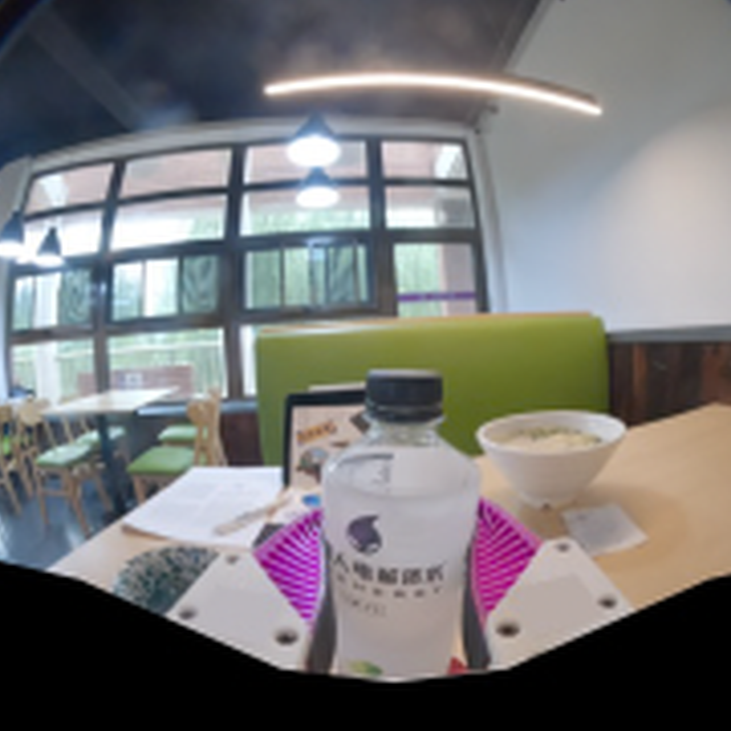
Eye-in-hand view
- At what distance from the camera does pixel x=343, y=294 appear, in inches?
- 122.6 inches
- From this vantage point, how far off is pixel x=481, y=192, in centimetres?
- 299.9 centimetres
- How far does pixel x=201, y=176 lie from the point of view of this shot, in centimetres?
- 280.7 centimetres
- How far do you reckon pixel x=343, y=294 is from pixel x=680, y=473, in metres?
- 2.950 metres
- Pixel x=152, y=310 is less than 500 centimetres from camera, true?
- yes
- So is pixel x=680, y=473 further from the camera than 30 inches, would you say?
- no
